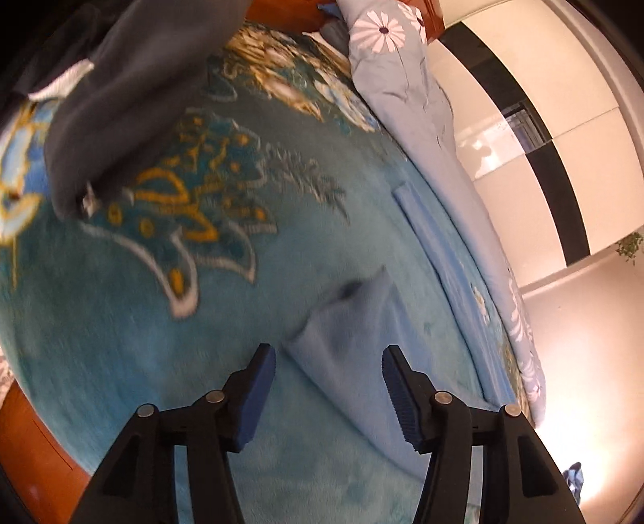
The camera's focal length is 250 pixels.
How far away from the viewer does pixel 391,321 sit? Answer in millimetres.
207 mm.
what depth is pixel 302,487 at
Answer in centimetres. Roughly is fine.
10 cm.
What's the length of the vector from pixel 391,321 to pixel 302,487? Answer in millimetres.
148 mm.
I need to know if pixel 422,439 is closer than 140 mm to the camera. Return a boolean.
True
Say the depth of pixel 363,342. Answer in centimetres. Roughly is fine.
17 cm.
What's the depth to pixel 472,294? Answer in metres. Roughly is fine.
0.42 m.
